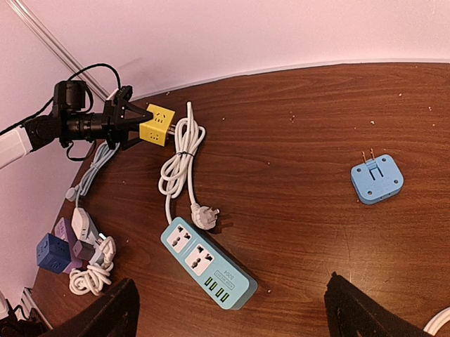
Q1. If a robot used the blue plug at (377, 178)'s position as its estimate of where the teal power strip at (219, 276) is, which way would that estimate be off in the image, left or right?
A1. right

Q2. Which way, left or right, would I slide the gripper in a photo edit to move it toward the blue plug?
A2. right

